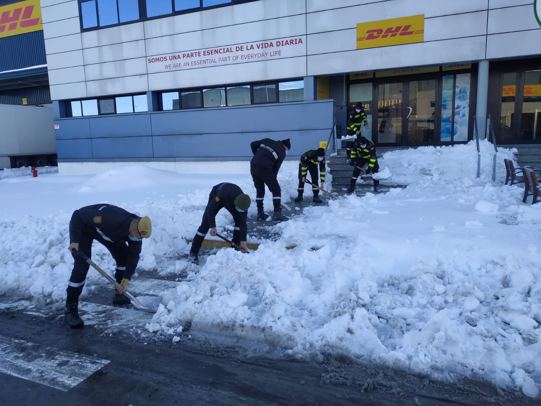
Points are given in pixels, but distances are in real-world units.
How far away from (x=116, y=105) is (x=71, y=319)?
554 inches

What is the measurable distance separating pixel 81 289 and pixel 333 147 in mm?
9552

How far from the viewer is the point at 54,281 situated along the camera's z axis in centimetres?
498

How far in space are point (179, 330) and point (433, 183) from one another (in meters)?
7.89

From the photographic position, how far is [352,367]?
3.16 metres

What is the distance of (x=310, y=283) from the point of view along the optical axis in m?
4.44

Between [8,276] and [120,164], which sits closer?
[8,276]

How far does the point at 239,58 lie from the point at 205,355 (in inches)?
474

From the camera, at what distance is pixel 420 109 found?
1289 centimetres

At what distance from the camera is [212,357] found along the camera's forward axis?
338cm

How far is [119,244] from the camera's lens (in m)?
4.38

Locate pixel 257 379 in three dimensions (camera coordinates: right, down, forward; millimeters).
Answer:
(-106, 1439, 3057)

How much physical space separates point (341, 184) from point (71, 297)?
26.3 ft

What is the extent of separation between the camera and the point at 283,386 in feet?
9.70

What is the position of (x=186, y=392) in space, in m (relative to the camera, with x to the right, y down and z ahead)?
(-0.65, 1.49, 2.93)

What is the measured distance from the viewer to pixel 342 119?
13.9 metres

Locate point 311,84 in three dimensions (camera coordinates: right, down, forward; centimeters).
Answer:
(139, -402, 1265)

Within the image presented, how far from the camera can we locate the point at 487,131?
11.3 meters

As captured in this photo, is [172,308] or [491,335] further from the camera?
[172,308]

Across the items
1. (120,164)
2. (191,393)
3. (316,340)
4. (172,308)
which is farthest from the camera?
(120,164)

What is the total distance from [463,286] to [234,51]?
1186 cm

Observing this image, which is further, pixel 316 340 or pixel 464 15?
pixel 464 15

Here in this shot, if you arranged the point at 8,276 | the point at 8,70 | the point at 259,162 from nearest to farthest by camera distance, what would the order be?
the point at 8,276, the point at 259,162, the point at 8,70
